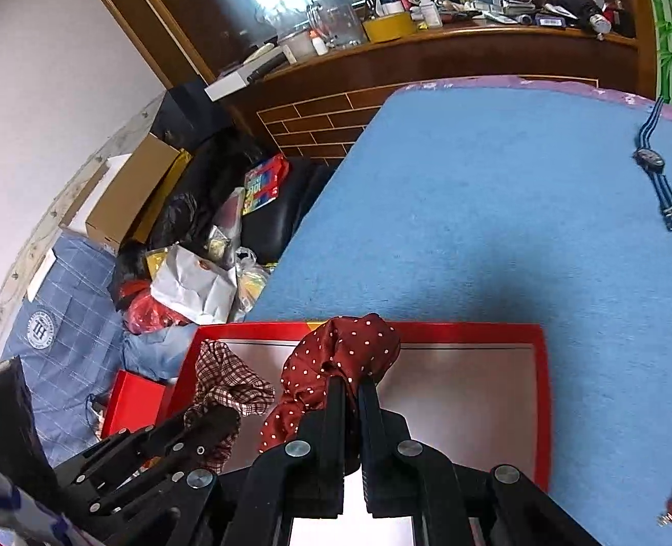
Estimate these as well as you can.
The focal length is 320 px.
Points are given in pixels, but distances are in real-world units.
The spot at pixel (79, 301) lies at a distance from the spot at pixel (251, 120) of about 863 mm.
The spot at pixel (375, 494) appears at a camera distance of 62 mm.
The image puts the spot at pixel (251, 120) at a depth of 1000 mm.
